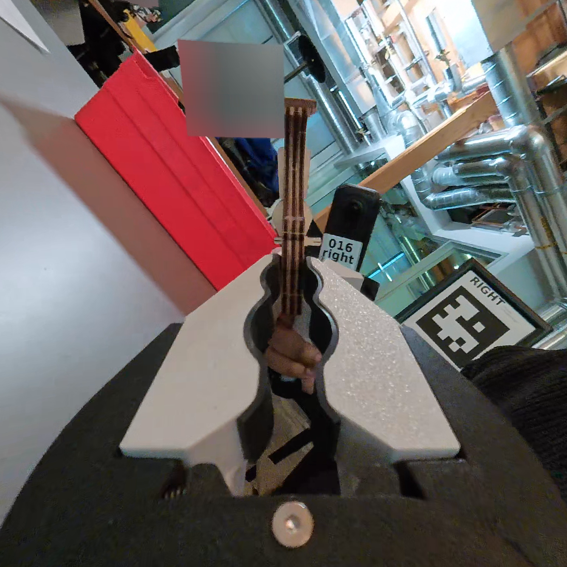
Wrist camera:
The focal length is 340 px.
The surface at 565,318 appears at a camera distance of 274 centimetres.
Comparing how far the surface at 559,210 and the surface at 364,433 are from the camera, the nearer is the surface at 364,433.
The depth of the surface at 531,295 is 301 centimetres.
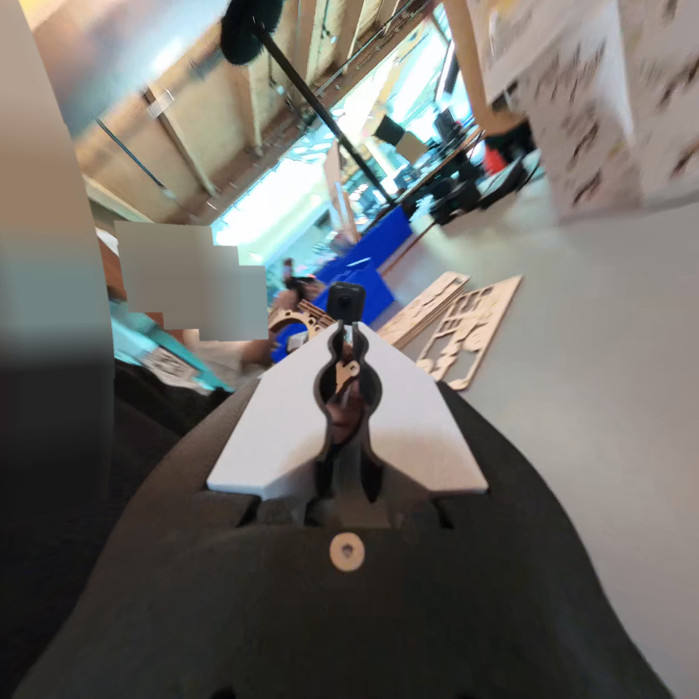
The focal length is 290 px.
The surface at 591,203 appears at a camera distance of 31 centimetres.
Comparing how far the surface at 506,229 and the surface at 439,441 are from the camera, the nearer is the surface at 439,441.
The depth of the surface at 229,117 is 467 centimetres.
